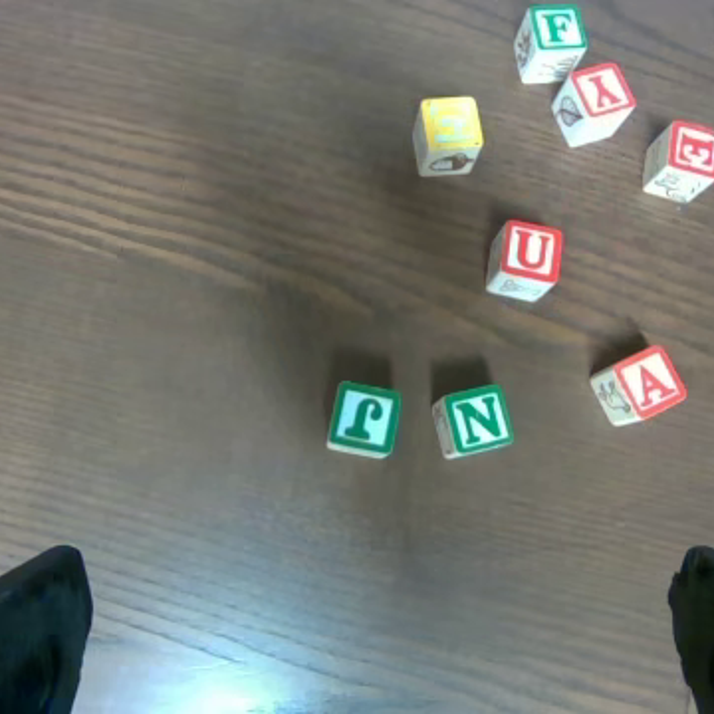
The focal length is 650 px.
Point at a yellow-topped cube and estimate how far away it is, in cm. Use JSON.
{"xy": [447, 137], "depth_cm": 34.2}
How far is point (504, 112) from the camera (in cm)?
38.2
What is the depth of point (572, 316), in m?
0.357
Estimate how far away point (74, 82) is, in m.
0.362
